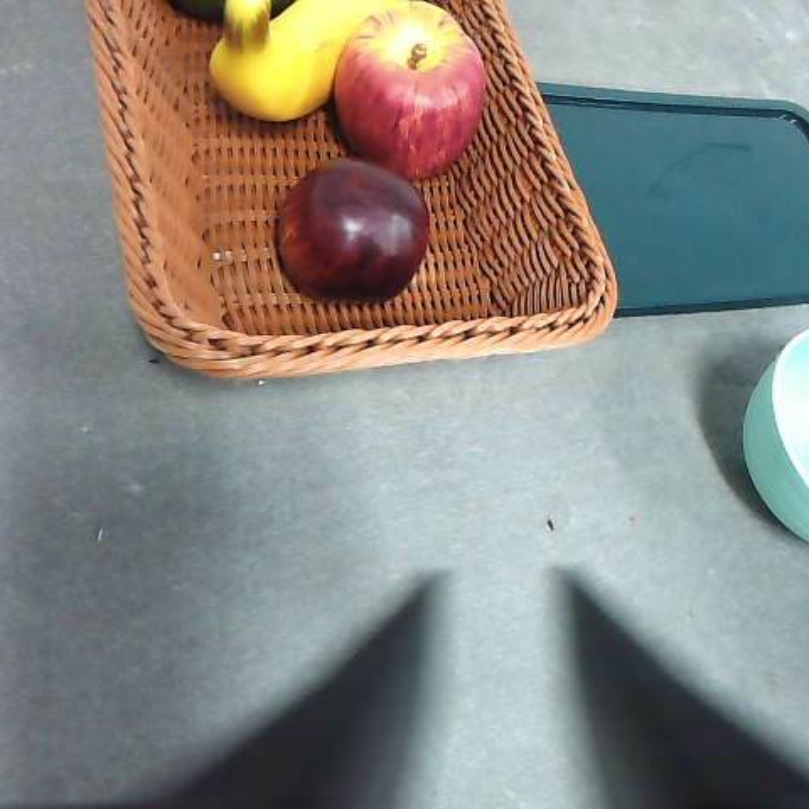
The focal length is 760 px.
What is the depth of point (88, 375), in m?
0.305
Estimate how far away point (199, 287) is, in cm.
30.5
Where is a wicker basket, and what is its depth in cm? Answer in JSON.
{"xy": [516, 277], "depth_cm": 37.2}
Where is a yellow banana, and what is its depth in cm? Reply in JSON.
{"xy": [273, 66], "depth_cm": 32.3}
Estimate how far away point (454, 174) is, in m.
0.405
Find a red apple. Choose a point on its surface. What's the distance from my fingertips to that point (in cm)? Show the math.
Where the fingertips would meet: at (507, 589), depth: about 12.3 cm
Red apple: at (412, 80), depth: about 33.5 cm
Ahead = object depth - fingertip depth = 33.5 - 12.3 = 21.2 cm
Right of the fingertips: about -4.0 cm
Down from the fingertips: about -17.2 cm
Distance = sqrt(ahead^2 + right^2 + down^2) = sqrt(21.2^2 + (-4.0)^2 + (-17.2)^2) = 27.6 cm
